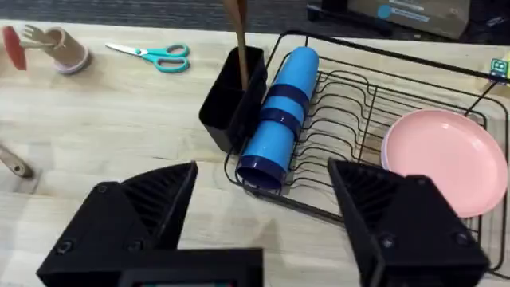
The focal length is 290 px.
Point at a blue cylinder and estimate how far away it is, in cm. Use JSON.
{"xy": [263, 167], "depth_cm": 41.8}
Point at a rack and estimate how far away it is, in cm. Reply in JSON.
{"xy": [365, 96], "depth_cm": 56.6}
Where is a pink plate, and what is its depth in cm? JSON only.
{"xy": [438, 146], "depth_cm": 48.3}
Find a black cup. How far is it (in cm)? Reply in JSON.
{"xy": [236, 123], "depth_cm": 42.8}
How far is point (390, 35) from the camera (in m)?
1.78
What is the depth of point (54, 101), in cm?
60.6
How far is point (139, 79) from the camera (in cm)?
62.1
